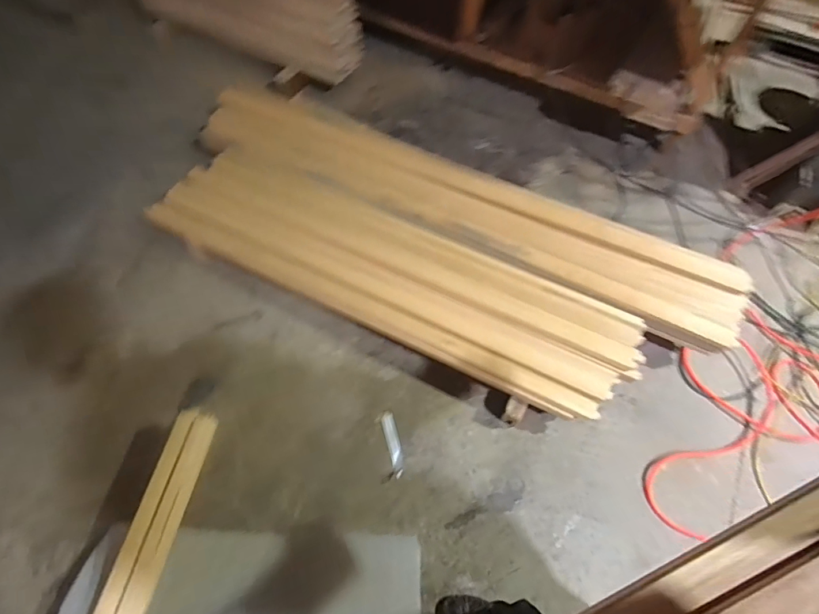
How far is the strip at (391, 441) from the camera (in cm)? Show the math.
Opposite edges: (387, 411), (397, 479)
Real size ≈ 21.6 cm
Size in the image = √((397 - 387)² + (479 - 411)²) = 69 px
Focal length ≈ 410 px
Depth = focal length · real size / size in the image = 410 · 21.6 / 69 = 128.3 cm
